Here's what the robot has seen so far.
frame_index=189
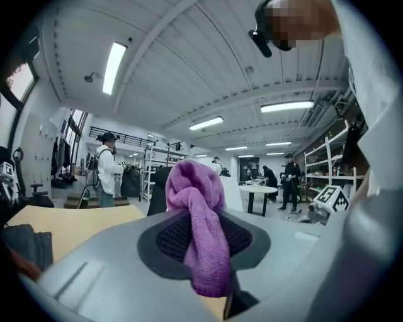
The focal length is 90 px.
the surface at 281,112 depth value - 7.0 feet.
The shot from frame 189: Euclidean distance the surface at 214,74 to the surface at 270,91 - 3.8 feet.
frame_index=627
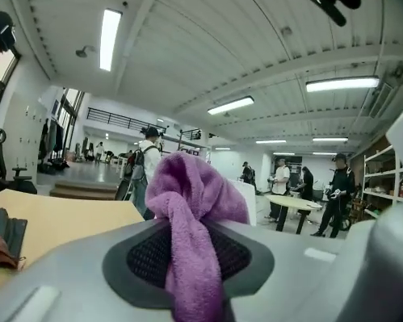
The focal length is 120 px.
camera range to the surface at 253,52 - 4.6 feet.
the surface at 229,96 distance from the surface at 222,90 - 1.3 feet.
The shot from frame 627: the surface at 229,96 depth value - 8.9 feet.
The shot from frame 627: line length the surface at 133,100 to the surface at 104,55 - 6.5 feet.
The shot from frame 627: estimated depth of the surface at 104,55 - 3.4 feet.
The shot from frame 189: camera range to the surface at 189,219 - 0.3 feet.
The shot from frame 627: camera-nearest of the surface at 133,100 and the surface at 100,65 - The surface at 100,65.
